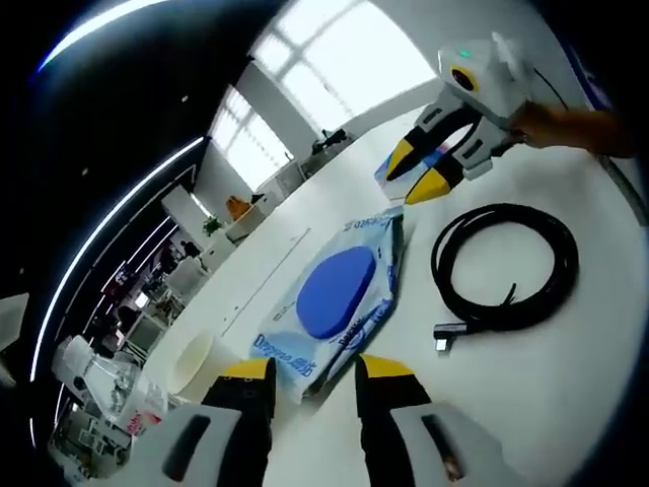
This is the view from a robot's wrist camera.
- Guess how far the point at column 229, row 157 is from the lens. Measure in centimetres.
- 415.6 centimetres
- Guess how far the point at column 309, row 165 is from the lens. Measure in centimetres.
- 256.5 centimetres
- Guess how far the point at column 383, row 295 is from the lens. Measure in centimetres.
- 18.5 centimetres
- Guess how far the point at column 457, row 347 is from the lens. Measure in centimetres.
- 11.2 centimetres
